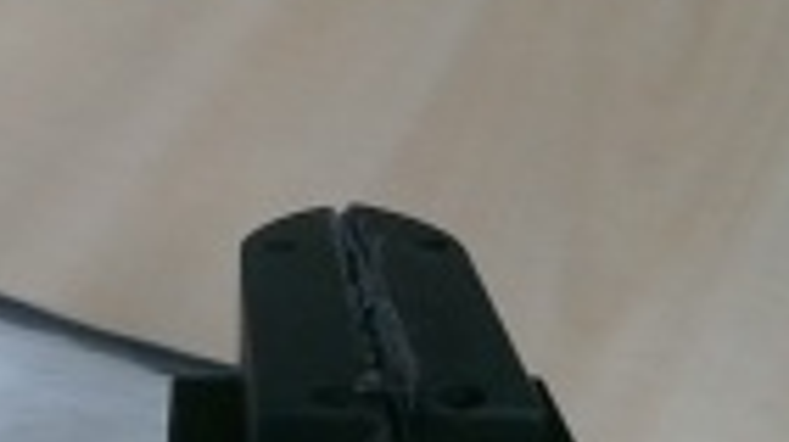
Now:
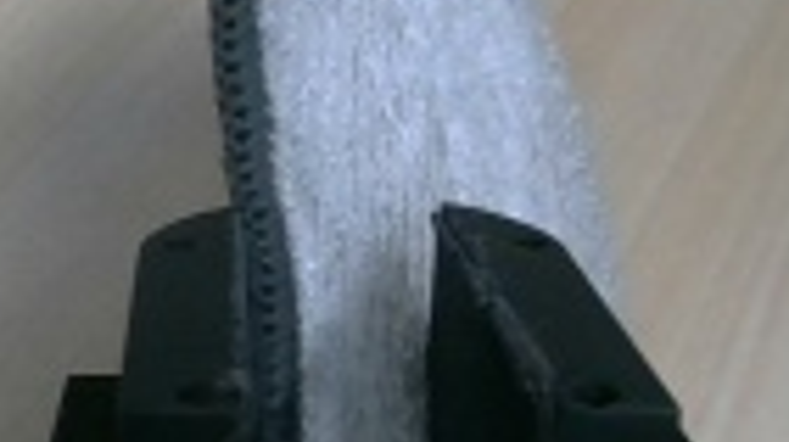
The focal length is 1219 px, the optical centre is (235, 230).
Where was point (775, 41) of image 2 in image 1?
hidden
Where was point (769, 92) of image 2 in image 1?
hidden
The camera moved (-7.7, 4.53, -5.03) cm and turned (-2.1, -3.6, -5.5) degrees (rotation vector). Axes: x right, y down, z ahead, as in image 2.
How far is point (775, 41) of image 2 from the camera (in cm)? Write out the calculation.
Match in image 1: hidden, so can't triangulate
Estimated depth ≈ 22.3 cm
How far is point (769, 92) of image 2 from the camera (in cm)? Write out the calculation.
Match in image 1: hidden, so can't triangulate
Estimated depth ≈ 21.6 cm
